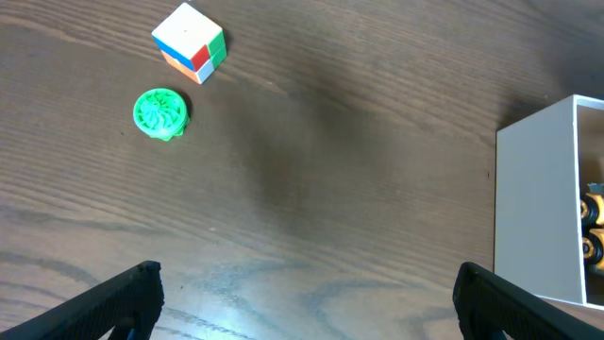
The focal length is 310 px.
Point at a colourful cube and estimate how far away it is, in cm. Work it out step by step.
Location: (187, 36)
Endpoints: (171, 64), (210, 20)
Size in pixels = √((210 − 171)² + (64 − 20)²) = 59 px
Actual size ≈ 6.4 cm
Distance = focal length × actual size / size in pixels = 310 × 6.4 / 59 = 33.6 cm
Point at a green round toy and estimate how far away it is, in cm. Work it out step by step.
Location: (160, 114)
Endpoints: (136, 101), (185, 125)
Size in pixels = √((185 − 136)² + (125 − 101)²) = 55 px
Actual size ≈ 5.4 cm
Distance = focal length × actual size / size in pixels = 310 × 5.4 / 55 = 30.4 cm
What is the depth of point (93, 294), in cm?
7.0
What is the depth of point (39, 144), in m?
0.32
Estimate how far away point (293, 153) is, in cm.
34.5
